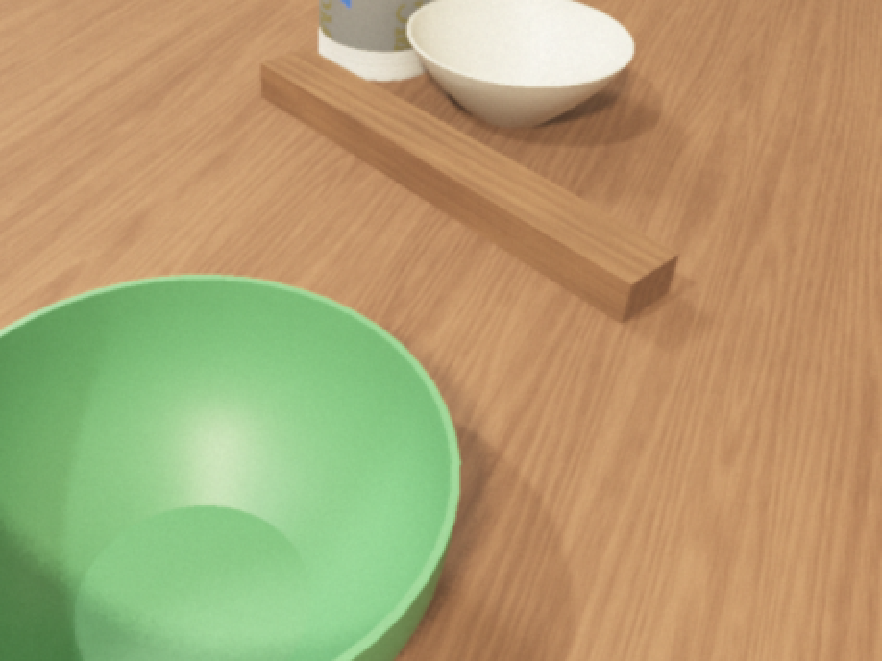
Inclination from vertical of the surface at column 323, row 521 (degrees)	53
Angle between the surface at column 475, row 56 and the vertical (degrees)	44
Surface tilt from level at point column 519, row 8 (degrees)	59
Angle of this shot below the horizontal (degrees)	41
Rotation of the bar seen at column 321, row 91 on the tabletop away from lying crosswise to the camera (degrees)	45
